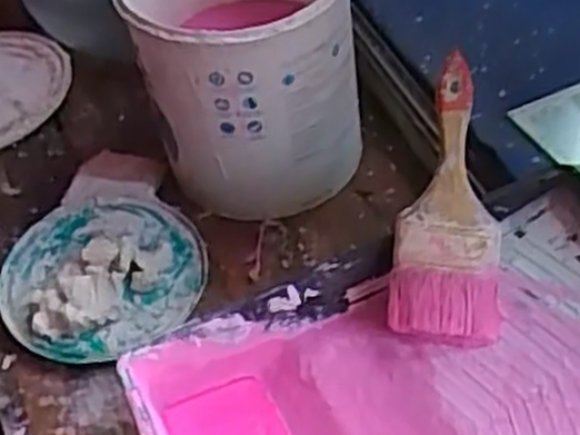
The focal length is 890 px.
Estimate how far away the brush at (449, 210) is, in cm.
61.7
